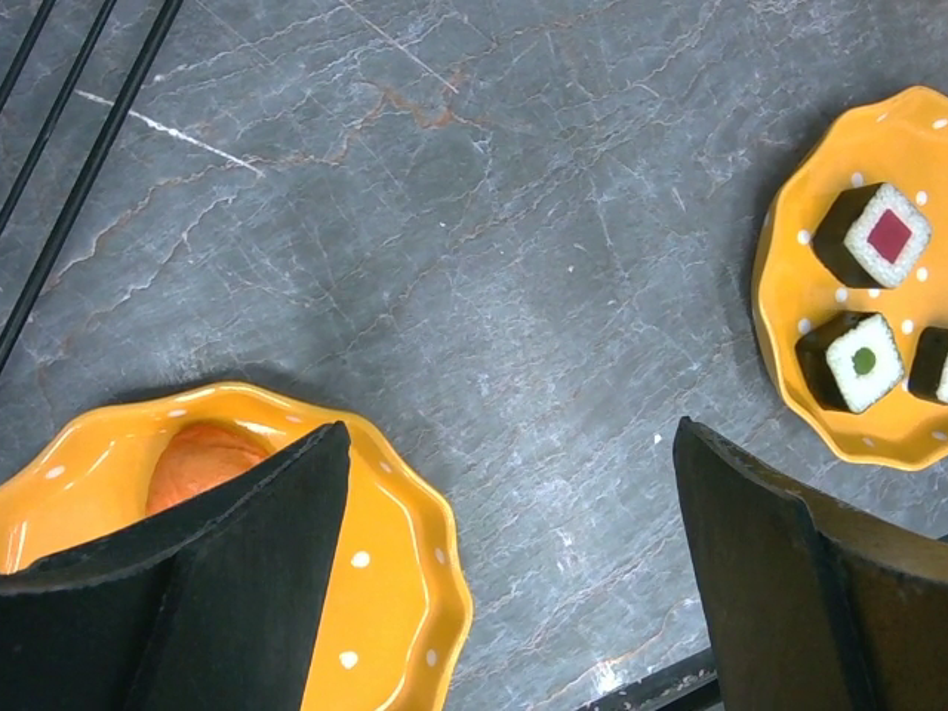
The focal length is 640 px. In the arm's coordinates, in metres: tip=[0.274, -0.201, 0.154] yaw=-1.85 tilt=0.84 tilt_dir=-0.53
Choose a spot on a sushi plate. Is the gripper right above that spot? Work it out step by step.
Sushi plate: at (919, 141)
Spot straight below the gripper: (428, 378)
Error right in the picture ≈ 0.259 m
Error up in the picture ≈ 0.122 m
Picture right, in the arm's axes = (cos(yaw), sin(yaw)) = (cos(-1.85), sin(-1.85)) = (-0.276, -0.961)
Picture up, in the arm's axes = (-sin(yaw), cos(yaw)) = (0.961, -0.276)
Move = error right × picture right + error up × picture up = 0.259 × (-0.276, -0.961) + 0.122 × (0.961, -0.276) = (0.046, -0.283) m
Goal = tip + move = (0.274, -0.201) + (0.046, -0.283) = (0.320, -0.484) m
Length of the move = √(0.046² + (-0.283)²) = 0.287 m
Lined up (within 0.02 m)? 0.287 ≥ 0.02, so no
